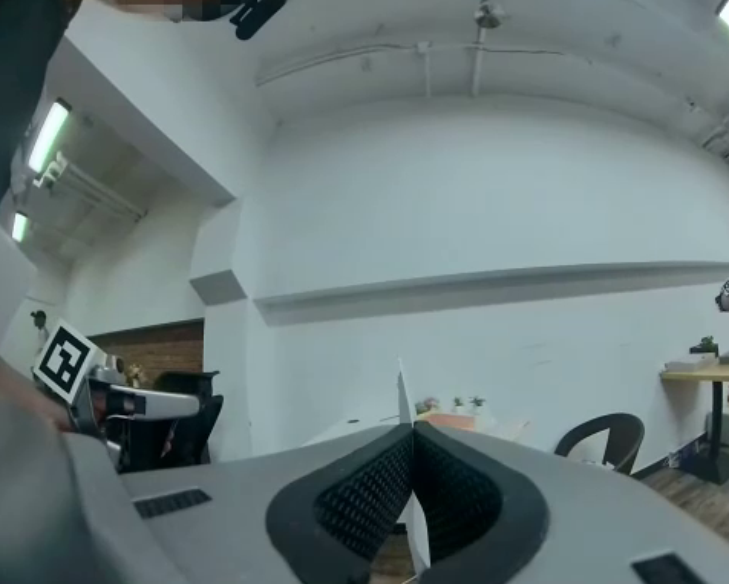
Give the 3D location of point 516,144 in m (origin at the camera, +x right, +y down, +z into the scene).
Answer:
(1.020, -1.079, 1.271)

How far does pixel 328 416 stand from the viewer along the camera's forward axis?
4.137ft

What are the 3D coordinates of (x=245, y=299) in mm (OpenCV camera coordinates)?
(-733, 40, 1400)

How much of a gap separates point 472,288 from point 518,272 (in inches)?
10.99

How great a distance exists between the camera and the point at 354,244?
1.335 metres

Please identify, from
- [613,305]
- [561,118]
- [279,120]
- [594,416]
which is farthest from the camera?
[279,120]

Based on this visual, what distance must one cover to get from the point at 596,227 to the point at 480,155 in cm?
89.6

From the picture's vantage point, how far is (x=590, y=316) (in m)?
0.974

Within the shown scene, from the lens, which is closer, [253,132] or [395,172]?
[395,172]

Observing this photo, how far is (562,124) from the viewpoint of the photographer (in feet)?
4.043

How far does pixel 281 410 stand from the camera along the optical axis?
135.5 cm

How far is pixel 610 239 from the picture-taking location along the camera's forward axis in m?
0.924

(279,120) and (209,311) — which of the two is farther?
(279,120)

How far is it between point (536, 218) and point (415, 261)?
2.559ft

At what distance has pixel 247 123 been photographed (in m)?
1.551

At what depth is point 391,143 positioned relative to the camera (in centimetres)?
151.1

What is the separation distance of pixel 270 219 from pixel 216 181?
0.425 metres

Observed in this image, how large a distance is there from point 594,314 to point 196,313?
273.4 cm

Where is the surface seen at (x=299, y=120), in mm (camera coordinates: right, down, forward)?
(-640, -1542, 1879)

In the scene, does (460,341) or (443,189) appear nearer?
(460,341)

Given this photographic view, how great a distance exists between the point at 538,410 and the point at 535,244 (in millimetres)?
939

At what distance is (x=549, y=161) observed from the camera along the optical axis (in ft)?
3.854

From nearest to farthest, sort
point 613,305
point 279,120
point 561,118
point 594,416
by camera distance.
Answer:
point 594,416 → point 613,305 → point 561,118 → point 279,120
